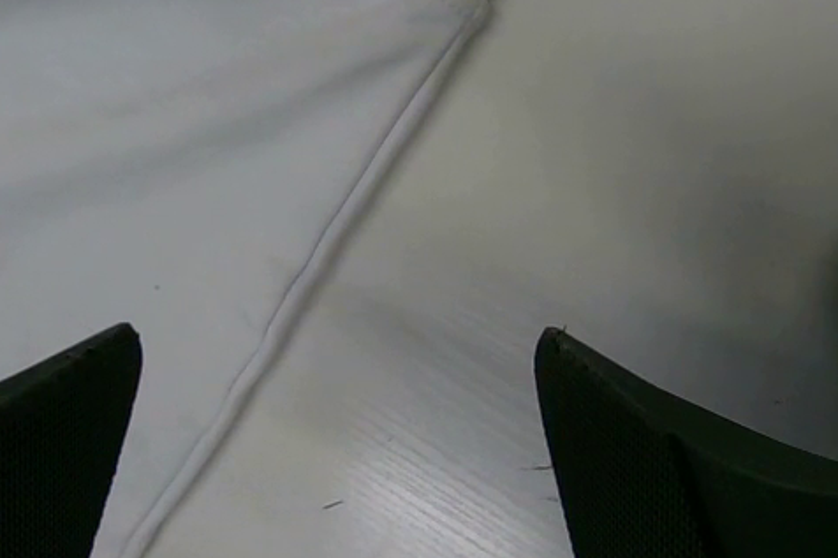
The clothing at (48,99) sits 14.4 centimetres from the gripper's fingertips.
